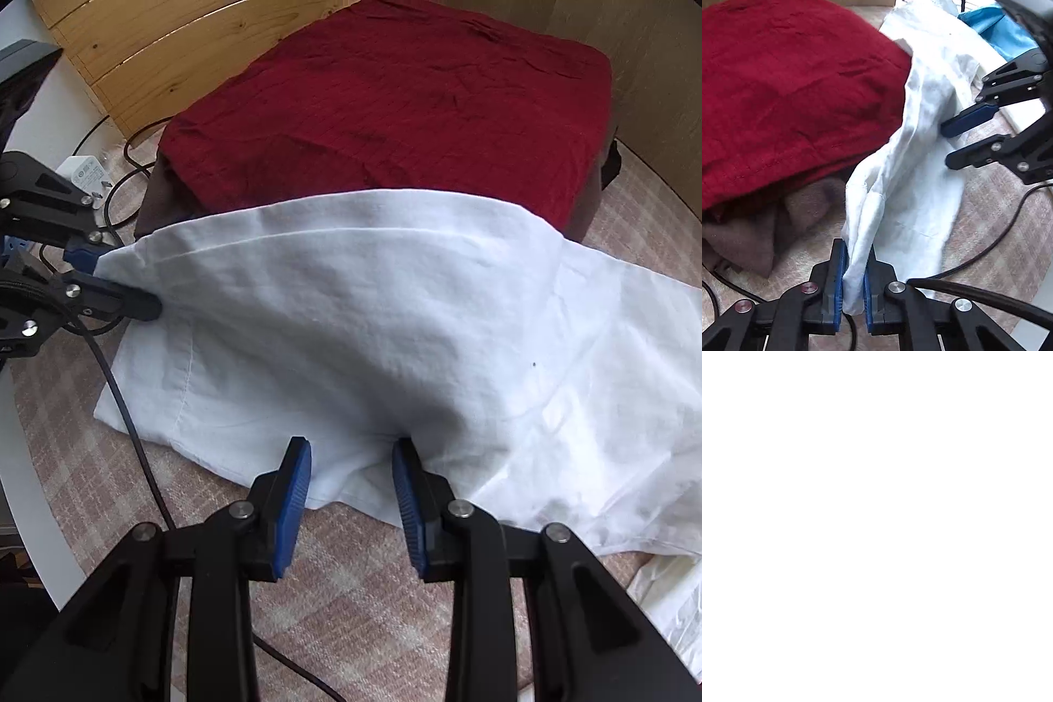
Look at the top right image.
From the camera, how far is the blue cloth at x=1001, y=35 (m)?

0.407

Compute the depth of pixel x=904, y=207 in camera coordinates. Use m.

0.147

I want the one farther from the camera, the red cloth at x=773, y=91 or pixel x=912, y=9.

pixel x=912, y=9

